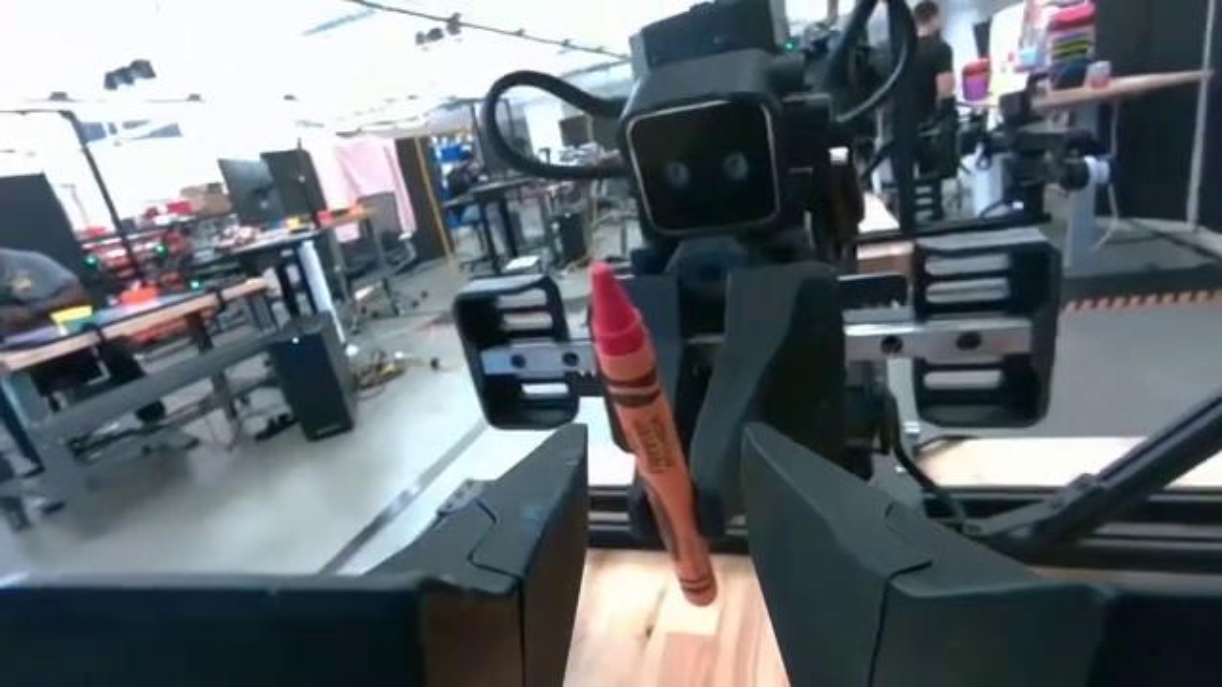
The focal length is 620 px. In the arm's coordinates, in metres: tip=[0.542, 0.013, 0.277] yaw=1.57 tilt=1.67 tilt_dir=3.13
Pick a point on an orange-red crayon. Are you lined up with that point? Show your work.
Orange-red crayon: at (621, 336)
Going straight down, the gripper lands at: (672, 456)
Error right in the picture ≈ -0.004 m
Error up in the picture ≈ -0.008 m, after correcting for the viewing angle (in raw pixels, the point is above the landing spot)
Picture right, in the arm's axes = (cos(yaw), sin(yaw)) = (cos(1.57), sin(1.57)) = (0.001, 1.000)
Picture up, in the arm's axes = (-sin(yaw), cos(yaw)) = (-1.000, 0.001)
Move = error right × picture right + error up × picture up = -0.004 × (0.001, 1.000) + (-0.008) × (-1.000, 0.001) = (0.008, -0.004) m
New position = tip + move = (0.542, 0.013) + (0.008, -0.004) = (0.550, 0.009) m
Length of the move = √(0.008² + (-0.004)²) = 0.009 m
Lined up (within 0.02 m)? 0.009 < 0.02, so yes
